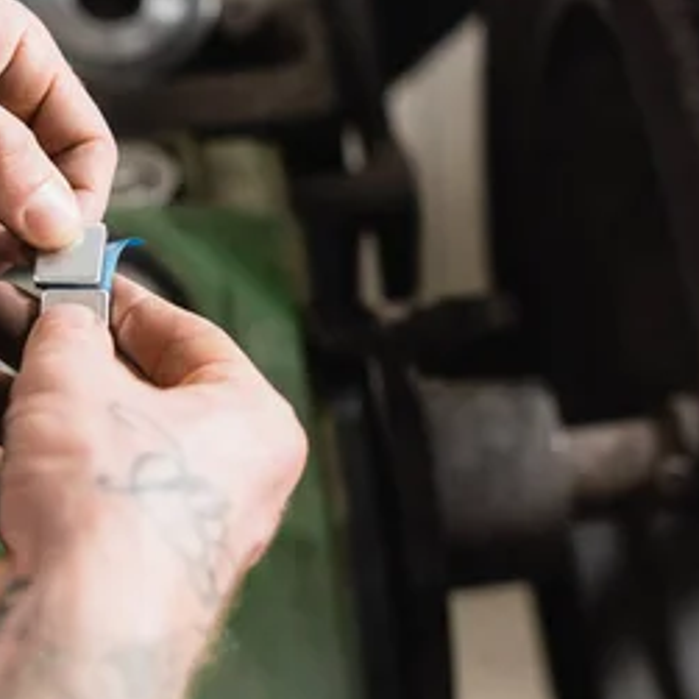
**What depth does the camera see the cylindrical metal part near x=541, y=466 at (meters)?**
From the viewpoint of this photo, the cylindrical metal part near x=541, y=466 is 1.7 meters away.

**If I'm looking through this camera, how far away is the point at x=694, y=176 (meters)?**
The distance from the camera to the point at x=694, y=176 is 1.6 meters.

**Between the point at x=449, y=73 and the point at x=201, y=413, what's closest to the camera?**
The point at x=449, y=73 and the point at x=201, y=413 differ in depth, and the closer of them is the point at x=201, y=413.

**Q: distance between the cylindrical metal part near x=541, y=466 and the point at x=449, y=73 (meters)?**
The point at x=449, y=73 lies at a distance from the cylindrical metal part near x=541, y=466 of about 0.9 meters.

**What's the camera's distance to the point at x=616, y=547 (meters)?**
The point at x=616, y=547 lies at roughly 1.9 meters from the camera.

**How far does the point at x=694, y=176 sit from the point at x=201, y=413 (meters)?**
The point at x=694, y=176 lies at a distance from the point at x=201, y=413 of about 0.5 meters.

